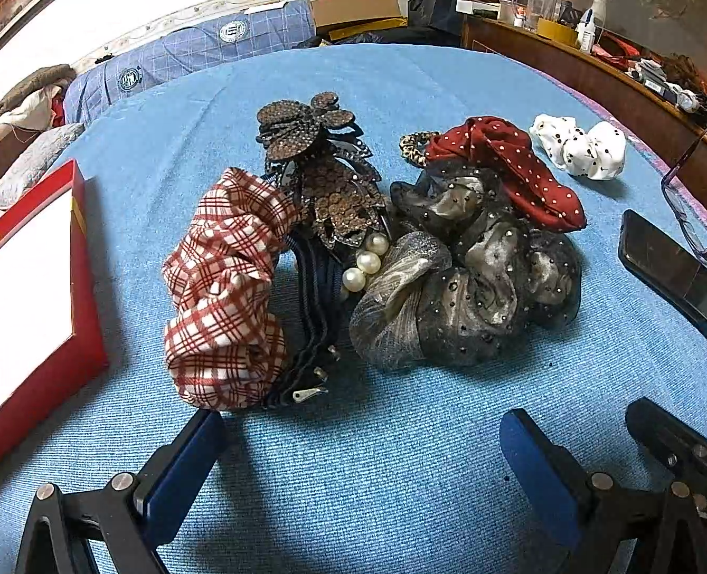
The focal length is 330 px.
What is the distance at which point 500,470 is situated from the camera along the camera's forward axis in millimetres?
93

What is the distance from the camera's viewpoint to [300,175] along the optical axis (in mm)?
120

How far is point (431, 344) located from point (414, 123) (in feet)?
0.733

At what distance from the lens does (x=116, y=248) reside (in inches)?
6.73

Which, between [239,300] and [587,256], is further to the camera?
[587,256]

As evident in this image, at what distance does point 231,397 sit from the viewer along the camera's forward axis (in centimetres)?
9.0

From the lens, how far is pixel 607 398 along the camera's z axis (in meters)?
0.105

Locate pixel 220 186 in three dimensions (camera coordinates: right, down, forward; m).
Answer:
(-0.044, -0.034, 0.097)

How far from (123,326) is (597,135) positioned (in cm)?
34.3

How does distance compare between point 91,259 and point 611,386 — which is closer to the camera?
point 611,386

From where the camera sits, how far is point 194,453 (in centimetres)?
7.8

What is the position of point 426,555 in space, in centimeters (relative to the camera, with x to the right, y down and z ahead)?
(2.4, 8.7, 7.6)

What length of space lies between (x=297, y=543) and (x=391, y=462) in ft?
0.143

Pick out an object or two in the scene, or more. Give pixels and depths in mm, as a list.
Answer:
- beaded butterfly clip (308,122): 121 mm
- plaid scrunchie (226,292): 83 mm

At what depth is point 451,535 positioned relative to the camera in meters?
0.080

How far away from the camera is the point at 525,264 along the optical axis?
0.327 feet

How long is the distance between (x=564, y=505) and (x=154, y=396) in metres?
0.149

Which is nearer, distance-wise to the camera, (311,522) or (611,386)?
(311,522)
